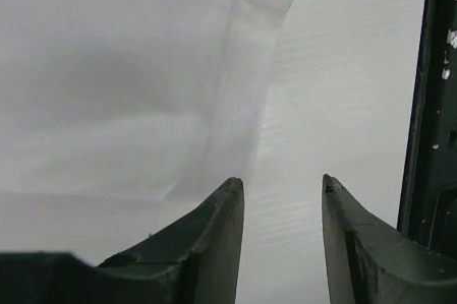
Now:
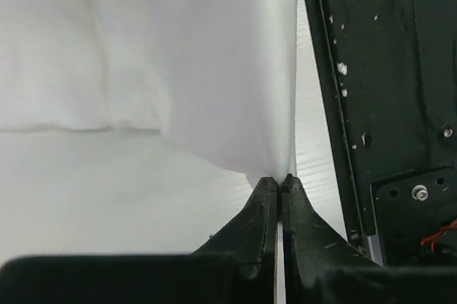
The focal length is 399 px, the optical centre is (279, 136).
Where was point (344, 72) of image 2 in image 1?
[455, 45]
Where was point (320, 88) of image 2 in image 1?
[415, 65]
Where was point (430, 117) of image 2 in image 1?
out of view
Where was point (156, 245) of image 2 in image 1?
hidden
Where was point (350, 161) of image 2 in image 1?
[425, 163]
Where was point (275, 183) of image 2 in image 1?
on the gripper
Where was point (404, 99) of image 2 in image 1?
out of view
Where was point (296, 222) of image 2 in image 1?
on the gripper
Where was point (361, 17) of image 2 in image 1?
out of view
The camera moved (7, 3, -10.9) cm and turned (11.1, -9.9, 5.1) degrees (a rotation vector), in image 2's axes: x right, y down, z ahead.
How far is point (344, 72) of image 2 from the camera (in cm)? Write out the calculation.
In image 1: (455, 45)
Lens distortion: small
With the camera's turn undone = (455, 45) rotated by (-11.1, 9.9, -5.1) degrees = (532, 100)
Shift in x = 532 - 344 = 188 px
Pixels from centre = 532 - 279 = 253 px
Depth = (focal length * move right - pixels from centre * move ahead) / shift = (399 * 7 - 253 * (-10.9)) / 188 = (2793 - (-2757.7)) / 188 = 5550.7 / 188 = 29.5 cm
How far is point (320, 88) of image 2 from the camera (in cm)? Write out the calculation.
In image 1: (415, 65)
Lens distortion: small
With the camera's turn undone = (415, 65) rotated by (-11.1, 9.9, -5.1) degrees = (490, 125)
Shift in x = 490 - 320 = 170 px
Pixels from centre = 490 - 279 = 211 px
Depth = (focal length * move right - pixels from centre * move ahead) / shift = (399 * 7 - 211 * (-10.9)) / 170 = (2793 - (-2299.9)) / 170 = 5092.9 / 170 = 30.0 cm
